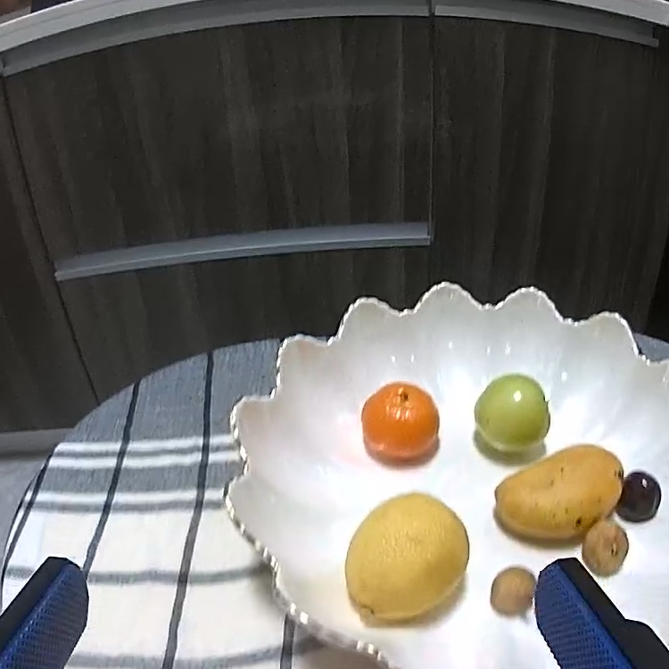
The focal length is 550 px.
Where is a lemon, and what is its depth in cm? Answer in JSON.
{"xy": [408, 550], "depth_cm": 23.1}
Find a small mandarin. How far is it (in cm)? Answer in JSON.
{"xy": [399, 414], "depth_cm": 31.9}
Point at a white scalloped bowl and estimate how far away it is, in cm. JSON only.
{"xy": [309, 483], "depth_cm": 31.1}
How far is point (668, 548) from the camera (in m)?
0.251
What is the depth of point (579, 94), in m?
0.627
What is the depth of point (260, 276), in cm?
81.3
